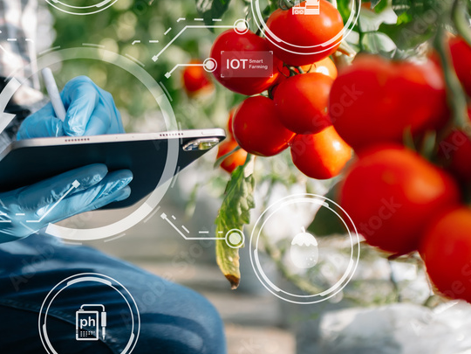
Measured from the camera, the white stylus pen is 95 cm away.
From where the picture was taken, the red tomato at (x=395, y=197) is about 51 cm away.
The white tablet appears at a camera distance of 82 cm.
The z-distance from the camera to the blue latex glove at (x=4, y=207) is 86 cm.
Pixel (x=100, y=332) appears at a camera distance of 100 cm.
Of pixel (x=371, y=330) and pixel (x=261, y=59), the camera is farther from pixel (x=371, y=330).
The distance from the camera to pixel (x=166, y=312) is 101 cm.
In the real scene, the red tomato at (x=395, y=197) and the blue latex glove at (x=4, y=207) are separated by 43 cm, point to point.
